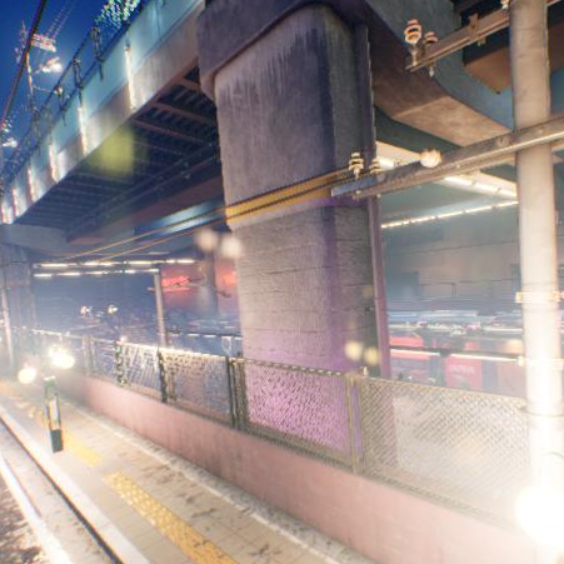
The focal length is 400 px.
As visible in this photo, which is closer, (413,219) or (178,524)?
(178,524)

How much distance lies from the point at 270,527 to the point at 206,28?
9.57 m

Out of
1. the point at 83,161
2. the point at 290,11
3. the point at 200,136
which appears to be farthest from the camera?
the point at 83,161

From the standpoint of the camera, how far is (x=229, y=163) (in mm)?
8800

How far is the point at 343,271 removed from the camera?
6993 millimetres

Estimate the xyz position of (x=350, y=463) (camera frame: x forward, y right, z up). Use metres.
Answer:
(4.58, 0.82, -2.16)

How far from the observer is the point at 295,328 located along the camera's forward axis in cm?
764

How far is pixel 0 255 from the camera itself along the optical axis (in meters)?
18.2

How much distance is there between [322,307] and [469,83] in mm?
6554

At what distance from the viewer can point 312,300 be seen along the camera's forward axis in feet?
23.8

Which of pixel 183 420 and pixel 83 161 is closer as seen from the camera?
pixel 183 420

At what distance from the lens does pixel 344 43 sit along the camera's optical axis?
7.15 meters

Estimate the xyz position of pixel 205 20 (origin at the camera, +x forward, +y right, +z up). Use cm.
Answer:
(895, -158, 551)

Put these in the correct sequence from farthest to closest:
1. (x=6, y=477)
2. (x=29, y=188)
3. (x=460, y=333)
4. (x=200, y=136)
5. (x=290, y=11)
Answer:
(x=29, y=188) > (x=200, y=136) > (x=460, y=333) > (x=6, y=477) > (x=290, y=11)

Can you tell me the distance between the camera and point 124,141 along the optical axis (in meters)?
16.3

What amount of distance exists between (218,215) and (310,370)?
22706 mm

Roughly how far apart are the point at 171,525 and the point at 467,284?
4753 cm

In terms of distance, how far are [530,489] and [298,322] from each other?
5.63 metres

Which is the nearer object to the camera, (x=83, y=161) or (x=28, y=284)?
(x=83, y=161)

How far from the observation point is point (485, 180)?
46.4 feet

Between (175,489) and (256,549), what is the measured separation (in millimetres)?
2340

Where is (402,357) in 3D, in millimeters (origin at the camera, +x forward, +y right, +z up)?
(30005, 9286, -5834)

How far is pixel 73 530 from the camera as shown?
6.16 meters
